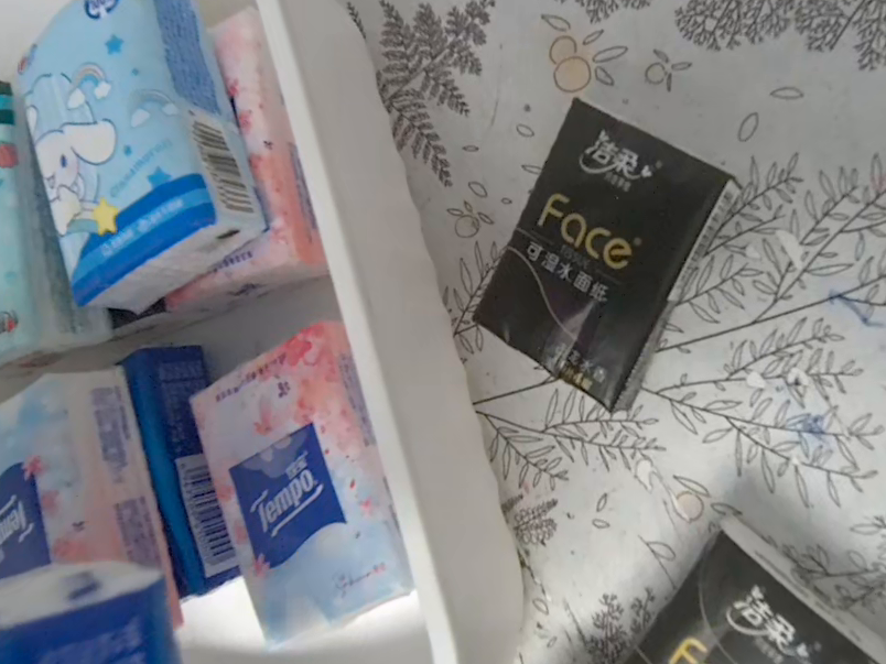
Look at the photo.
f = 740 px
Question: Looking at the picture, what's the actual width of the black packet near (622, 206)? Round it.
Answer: 4 centimeters.

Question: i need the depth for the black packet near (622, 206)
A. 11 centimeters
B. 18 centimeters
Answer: B. 18 centimeters

